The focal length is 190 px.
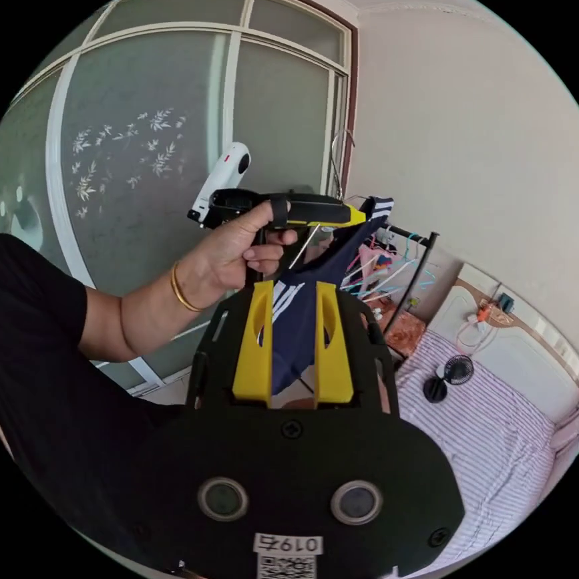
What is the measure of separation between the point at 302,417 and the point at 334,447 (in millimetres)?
13

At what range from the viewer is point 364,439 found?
4.1cm

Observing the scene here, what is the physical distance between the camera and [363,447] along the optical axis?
4.0 centimetres

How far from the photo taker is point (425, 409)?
51.77 inches

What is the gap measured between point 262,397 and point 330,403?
24 mm

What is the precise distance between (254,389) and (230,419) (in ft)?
0.05

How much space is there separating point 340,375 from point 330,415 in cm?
1.9

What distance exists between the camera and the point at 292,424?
0.05 m

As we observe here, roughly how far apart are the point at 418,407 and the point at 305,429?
6.961ft

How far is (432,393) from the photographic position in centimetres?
139.3

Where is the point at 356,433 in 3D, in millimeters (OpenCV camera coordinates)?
(19, 42, 43)

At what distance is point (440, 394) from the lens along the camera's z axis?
135.1cm

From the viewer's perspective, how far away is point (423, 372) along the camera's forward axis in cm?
156.6

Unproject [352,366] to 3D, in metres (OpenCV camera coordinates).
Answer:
(0.025, 0.031, 0.068)

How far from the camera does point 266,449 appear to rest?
4.0cm

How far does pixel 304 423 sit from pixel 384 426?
25mm

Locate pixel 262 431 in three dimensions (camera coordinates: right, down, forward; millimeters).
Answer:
(-8, 40, 44)

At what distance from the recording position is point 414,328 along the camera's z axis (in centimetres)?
190.4
